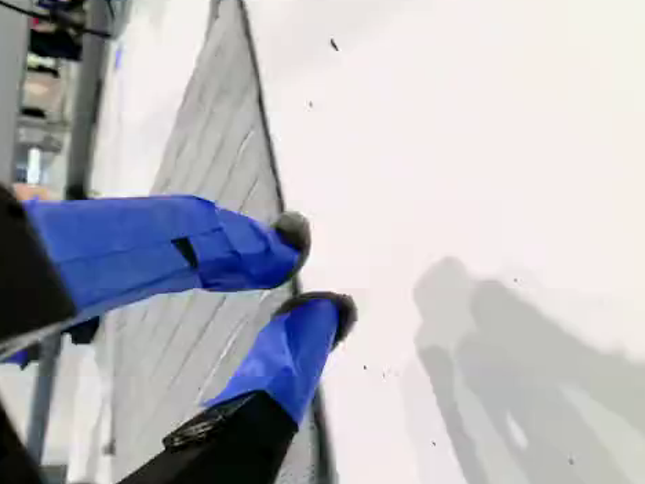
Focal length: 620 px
Quick one: depth of pixel (538, 128)? Use millimetres. No need to be exact.
Answer: 126 millimetres
Which is further off, pixel (239, 306) or pixel (605, 102)?
Answer: pixel (239, 306)
Is pixel (196, 29) less than 300 millimetres out from the lens?
Answer: no
Pixel (462, 26) is how far from pixel (538, 128)? Use millimetres. No need to be exact.
Answer: 41 millimetres
the depth at pixel (415, 469)? Use millimetres. No need to be exact.
Answer: 148 millimetres
